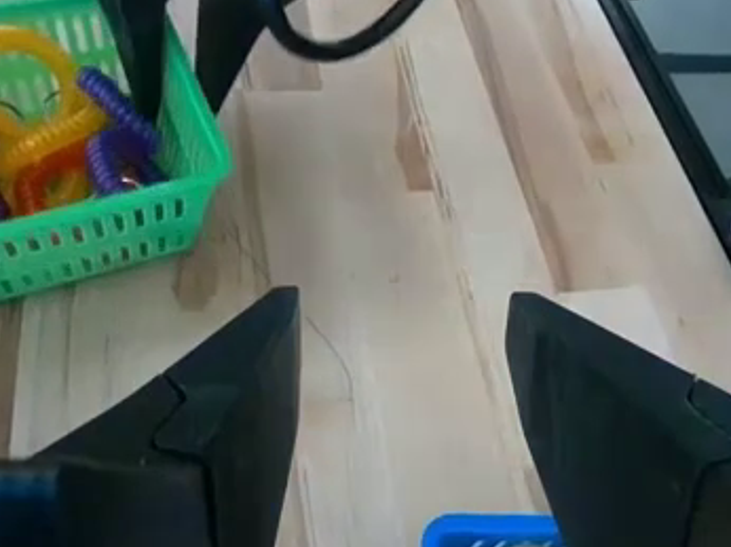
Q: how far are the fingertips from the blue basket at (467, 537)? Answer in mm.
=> My estimate: 107 millimeters.
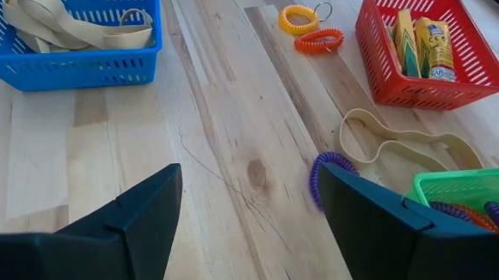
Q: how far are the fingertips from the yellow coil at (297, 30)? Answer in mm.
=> My estimate: 283 millimeters.
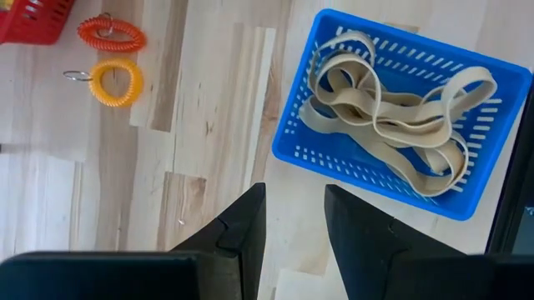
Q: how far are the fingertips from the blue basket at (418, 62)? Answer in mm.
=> My estimate: 172 millimeters.
